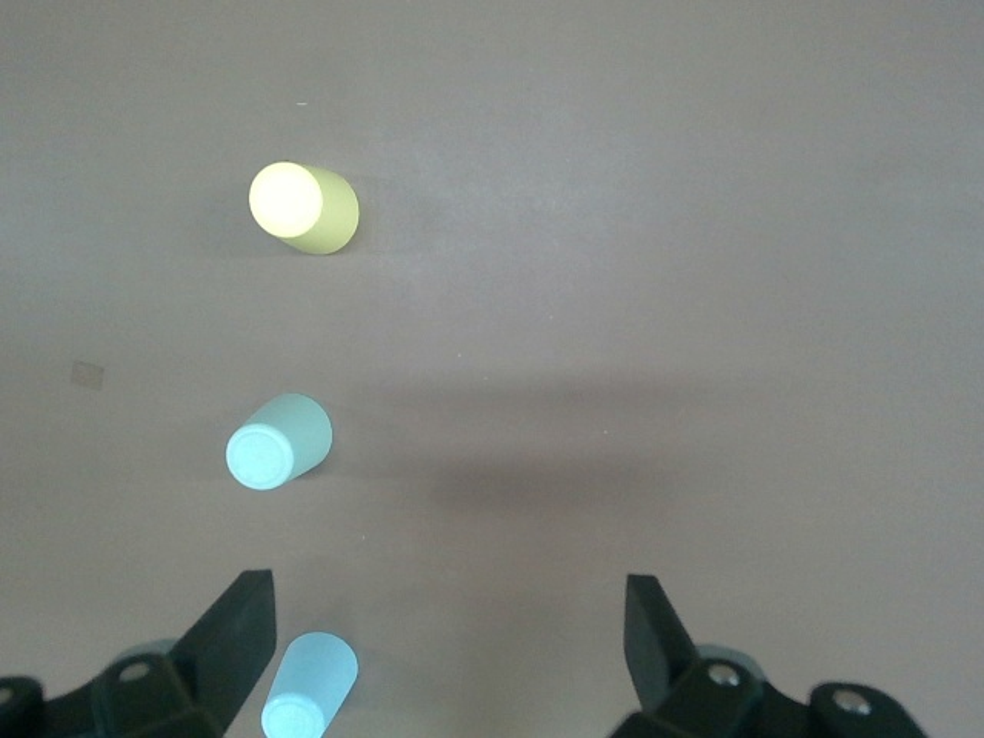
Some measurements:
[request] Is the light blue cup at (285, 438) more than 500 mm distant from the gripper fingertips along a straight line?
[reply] No.
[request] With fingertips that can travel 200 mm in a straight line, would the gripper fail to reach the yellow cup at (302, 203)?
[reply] Yes.
